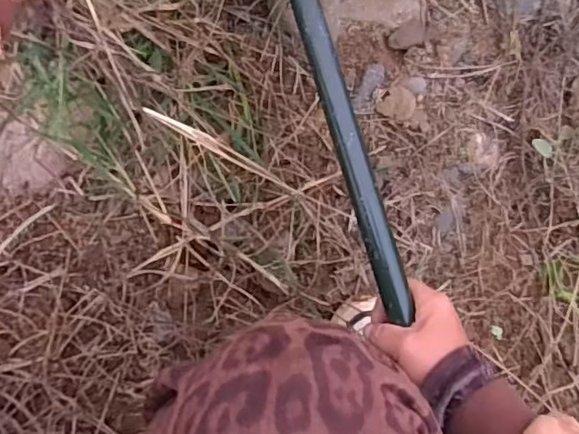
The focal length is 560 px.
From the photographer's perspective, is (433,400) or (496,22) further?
(496,22)

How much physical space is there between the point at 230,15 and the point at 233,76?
0.065 m

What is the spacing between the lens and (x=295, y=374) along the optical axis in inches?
9.34

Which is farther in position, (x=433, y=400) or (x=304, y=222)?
(x=304, y=222)

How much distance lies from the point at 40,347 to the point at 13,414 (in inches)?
2.48

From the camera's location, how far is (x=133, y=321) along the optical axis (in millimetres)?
589

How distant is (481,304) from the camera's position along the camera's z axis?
61.3 centimetres

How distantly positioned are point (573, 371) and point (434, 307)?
0.291 metres

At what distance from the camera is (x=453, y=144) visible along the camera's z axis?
580mm

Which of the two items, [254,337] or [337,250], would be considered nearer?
[254,337]

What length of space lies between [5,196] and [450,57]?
45.9 centimetres

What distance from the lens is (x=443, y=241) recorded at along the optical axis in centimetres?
60.4

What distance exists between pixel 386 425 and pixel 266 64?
40.8cm

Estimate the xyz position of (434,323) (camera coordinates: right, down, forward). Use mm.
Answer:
(110, 80, 423)

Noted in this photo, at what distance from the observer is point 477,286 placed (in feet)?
2.005

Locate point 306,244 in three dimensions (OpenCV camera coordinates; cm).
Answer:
(2.1, 2.7, 59.6)

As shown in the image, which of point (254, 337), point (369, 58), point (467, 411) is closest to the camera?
point (254, 337)

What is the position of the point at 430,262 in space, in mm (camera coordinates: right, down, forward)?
(156, 48, 604)

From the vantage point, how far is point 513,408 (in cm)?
38.4

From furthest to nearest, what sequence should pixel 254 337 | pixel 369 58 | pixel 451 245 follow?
1. pixel 451 245
2. pixel 369 58
3. pixel 254 337

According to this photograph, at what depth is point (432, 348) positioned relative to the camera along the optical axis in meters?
0.412

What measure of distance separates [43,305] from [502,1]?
0.557 metres

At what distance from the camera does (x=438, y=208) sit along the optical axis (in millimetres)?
596
